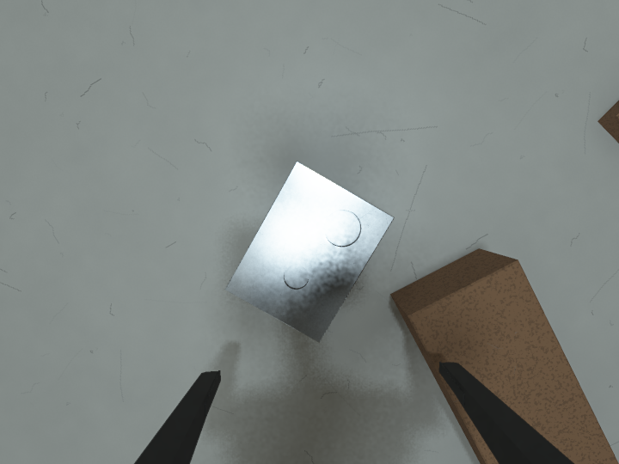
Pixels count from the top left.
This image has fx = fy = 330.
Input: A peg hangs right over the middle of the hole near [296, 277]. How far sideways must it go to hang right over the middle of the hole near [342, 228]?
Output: about 3.7 cm
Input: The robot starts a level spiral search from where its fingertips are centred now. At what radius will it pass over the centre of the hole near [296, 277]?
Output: about 3.4 cm
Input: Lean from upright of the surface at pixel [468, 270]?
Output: about 0°
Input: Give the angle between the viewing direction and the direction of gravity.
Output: about 5°
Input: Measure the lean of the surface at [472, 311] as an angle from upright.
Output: about 90°
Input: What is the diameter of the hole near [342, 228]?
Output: about 2.1 cm
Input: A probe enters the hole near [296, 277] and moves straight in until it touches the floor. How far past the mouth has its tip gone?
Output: about 0.3 cm
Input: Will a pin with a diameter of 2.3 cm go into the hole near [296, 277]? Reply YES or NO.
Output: NO
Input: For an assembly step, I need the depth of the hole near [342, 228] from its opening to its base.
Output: about 0.4 cm
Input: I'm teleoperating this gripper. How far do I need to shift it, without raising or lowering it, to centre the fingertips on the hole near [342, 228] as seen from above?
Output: about 5.7 cm
